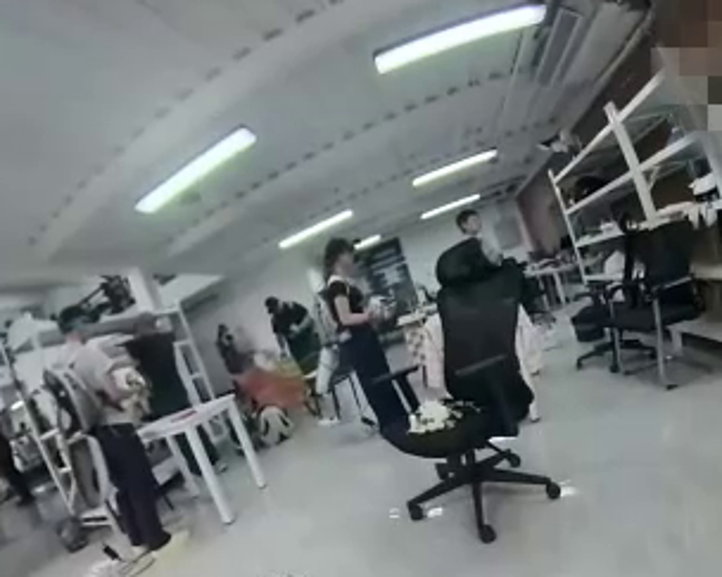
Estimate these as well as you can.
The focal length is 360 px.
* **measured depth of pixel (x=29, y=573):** 1.38 m
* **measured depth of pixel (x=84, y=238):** 3.15 m
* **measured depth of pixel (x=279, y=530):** 1.55 m
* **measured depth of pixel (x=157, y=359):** 2.74 m
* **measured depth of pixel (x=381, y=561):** 1.14 m
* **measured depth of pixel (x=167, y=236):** 4.20 m
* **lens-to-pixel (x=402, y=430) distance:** 1.42 m
